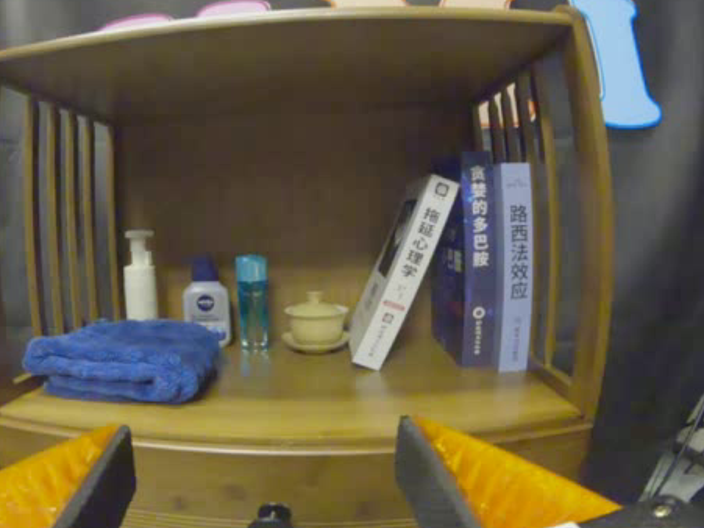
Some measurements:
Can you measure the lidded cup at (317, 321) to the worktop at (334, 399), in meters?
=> ~0.163 meters
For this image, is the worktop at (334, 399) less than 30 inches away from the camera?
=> Yes
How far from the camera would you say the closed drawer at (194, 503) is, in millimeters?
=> ~373 millimeters
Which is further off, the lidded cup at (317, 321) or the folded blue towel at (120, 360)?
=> The lidded cup
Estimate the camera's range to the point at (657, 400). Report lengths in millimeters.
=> ~910 millimeters
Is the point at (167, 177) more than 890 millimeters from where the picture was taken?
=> No
